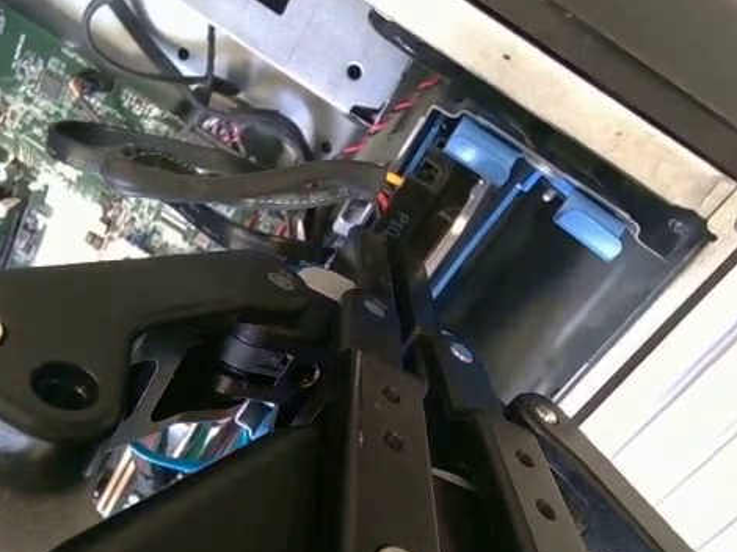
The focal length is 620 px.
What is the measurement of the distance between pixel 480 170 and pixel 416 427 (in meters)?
0.075

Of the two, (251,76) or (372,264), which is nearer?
(372,264)

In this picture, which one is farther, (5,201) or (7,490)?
(5,201)

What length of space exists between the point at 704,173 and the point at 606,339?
4.9 centimetres

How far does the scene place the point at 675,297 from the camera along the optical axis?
14.0cm

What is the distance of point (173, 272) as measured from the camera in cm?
9.8

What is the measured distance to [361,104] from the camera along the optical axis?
0.667 ft

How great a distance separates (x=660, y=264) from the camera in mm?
146

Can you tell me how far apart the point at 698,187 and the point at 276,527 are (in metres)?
0.108

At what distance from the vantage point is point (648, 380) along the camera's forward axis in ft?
1.066

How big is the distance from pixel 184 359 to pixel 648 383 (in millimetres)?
287

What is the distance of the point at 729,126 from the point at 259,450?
0.352 ft

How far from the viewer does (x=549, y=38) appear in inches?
4.80

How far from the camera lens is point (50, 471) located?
2.65 inches

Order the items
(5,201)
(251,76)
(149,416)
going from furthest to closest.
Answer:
1. (5,201)
2. (251,76)
3. (149,416)

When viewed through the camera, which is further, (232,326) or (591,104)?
(591,104)

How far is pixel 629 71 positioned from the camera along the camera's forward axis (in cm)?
12.2

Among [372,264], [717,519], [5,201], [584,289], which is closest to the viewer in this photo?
[372,264]

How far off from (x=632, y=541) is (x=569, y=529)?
19mm

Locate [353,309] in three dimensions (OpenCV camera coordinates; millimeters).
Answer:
(-3, 6, 116)

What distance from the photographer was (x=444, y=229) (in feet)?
0.523

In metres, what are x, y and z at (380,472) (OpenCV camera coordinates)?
(0.001, 0.025, 0.077)

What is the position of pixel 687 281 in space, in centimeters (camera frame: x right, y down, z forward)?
(7.1, 0.1, 13.8)
